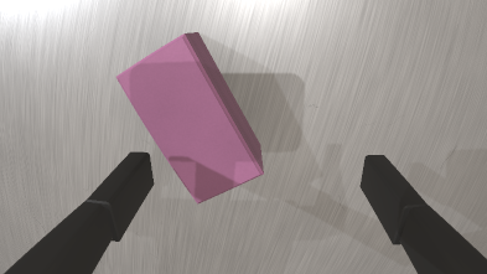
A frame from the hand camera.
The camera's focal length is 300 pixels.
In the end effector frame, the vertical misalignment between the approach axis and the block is 0.02m up.
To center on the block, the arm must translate left.
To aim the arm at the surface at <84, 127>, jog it 0.10m left and 0.00m up.
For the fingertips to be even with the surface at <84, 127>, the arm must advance 0.05m.
